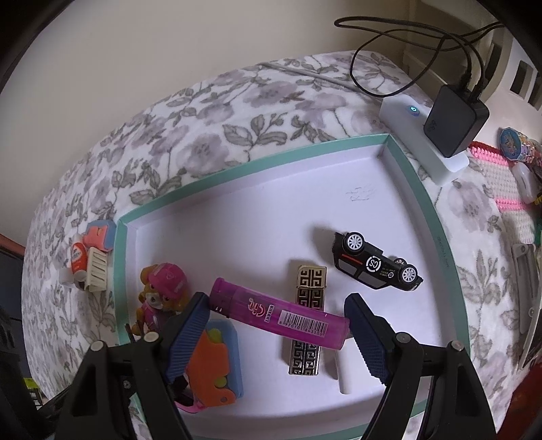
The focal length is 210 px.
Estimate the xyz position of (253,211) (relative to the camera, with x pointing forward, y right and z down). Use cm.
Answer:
(18.4, -1.9, -2.4)

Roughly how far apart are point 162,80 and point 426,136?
44.5cm

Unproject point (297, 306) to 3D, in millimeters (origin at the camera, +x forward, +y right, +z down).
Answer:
(109, 13, 37)

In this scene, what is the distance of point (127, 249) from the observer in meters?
0.19

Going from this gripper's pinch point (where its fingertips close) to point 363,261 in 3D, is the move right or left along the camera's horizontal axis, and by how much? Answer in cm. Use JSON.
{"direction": "right", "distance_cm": 5.7}

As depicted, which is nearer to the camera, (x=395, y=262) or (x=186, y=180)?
(x=395, y=262)

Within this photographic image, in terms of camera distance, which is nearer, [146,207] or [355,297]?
[355,297]

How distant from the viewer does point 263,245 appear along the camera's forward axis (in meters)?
0.17

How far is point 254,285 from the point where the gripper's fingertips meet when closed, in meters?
0.04

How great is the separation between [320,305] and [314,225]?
66 mm

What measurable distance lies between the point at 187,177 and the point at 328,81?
23.6 cm

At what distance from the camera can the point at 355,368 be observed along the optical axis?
108 millimetres

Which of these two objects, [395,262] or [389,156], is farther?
[389,156]

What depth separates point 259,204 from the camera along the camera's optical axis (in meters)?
0.18

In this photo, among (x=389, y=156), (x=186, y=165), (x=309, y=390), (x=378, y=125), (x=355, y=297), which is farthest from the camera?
(x=186, y=165)

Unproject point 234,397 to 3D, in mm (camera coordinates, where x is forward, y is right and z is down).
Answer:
(119, -30, 117)

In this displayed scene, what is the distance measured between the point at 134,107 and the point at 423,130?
1.654 ft

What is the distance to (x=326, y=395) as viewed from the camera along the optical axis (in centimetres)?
12.7

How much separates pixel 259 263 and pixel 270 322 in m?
0.07

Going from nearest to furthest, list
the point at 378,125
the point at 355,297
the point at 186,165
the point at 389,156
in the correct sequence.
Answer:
the point at 355,297, the point at 389,156, the point at 378,125, the point at 186,165

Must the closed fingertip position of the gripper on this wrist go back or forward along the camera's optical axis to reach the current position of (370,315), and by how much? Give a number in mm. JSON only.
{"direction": "back", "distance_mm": 41}

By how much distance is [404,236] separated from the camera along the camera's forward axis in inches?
6.02

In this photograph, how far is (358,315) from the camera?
3.73 inches

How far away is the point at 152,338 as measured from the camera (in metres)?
0.07

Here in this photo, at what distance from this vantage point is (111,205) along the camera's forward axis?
0.24m

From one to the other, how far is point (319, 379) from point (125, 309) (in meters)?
0.19

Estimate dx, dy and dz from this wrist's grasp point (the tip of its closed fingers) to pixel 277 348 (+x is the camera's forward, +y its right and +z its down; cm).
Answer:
(1.7, 0.1, 4.9)
